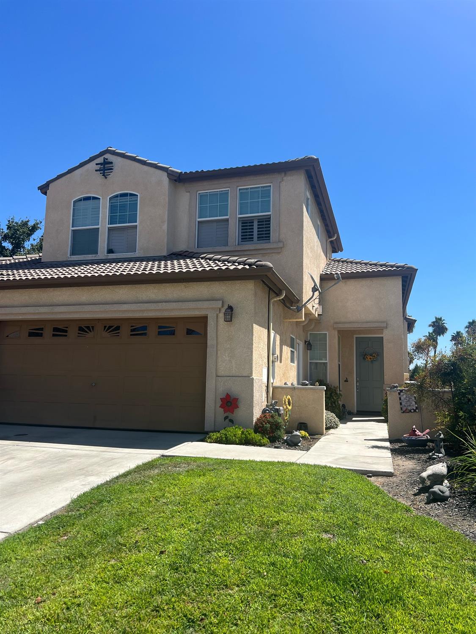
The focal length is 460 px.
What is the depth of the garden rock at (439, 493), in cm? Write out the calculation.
Edge pixels: (426, 495), (450, 495)
True span ≈ 27.5 cm
Span in the image = 450 − 426 = 24 px
Depth = focal length × true span / span in the image = 460 × 27.5 / 24 = 527.1 cm
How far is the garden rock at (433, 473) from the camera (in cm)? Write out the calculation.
Edge pixels: (419, 475), (446, 475)
True span ≈ 34.7 cm
Span in the image = 446 − 419 = 27 px
Depth = focal length × true span / span in the image = 460 × 34.7 / 27 = 591.2 cm
